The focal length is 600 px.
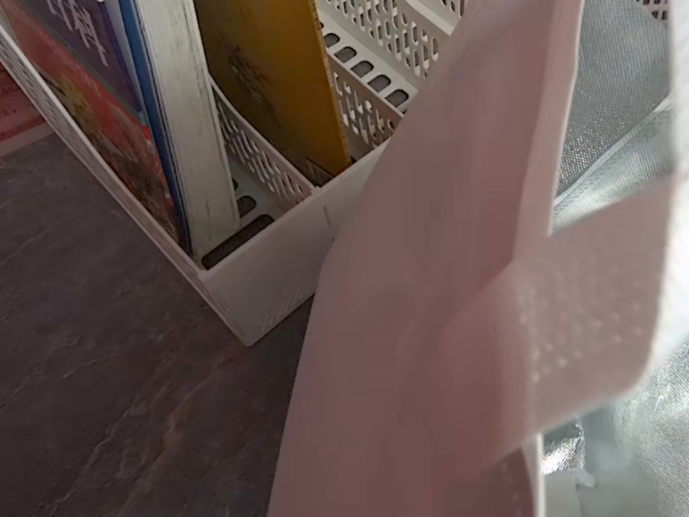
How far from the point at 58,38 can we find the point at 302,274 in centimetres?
19.1

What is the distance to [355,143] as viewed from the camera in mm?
520

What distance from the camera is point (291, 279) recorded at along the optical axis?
439mm

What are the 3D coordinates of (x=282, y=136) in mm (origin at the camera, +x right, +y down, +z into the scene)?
(-40, -85, 481)

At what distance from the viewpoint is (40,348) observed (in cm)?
48.3

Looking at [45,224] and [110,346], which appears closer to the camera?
[110,346]

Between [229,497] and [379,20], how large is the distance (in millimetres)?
414

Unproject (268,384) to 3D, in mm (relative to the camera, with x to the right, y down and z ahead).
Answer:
(-44, 79, 441)

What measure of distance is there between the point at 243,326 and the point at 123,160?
13.1cm

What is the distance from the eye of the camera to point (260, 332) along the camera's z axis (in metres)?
0.452

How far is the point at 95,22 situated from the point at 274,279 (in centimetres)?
16.4

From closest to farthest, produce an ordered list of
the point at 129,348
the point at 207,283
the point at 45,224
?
1. the point at 207,283
2. the point at 129,348
3. the point at 45,224

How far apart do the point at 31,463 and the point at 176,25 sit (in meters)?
0.265

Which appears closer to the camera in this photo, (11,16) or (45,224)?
(11,16)

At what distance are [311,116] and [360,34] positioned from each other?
0.676ft

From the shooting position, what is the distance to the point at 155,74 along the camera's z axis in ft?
1.235

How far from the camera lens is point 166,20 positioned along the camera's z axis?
14.18 inches

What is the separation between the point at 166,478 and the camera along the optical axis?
424 millimetres

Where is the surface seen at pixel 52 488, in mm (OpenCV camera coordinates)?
(-163, 129, 434)

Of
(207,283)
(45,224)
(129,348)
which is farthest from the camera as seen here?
(45,224)

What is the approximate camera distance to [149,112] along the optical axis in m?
0.390

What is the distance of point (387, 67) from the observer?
0.570m
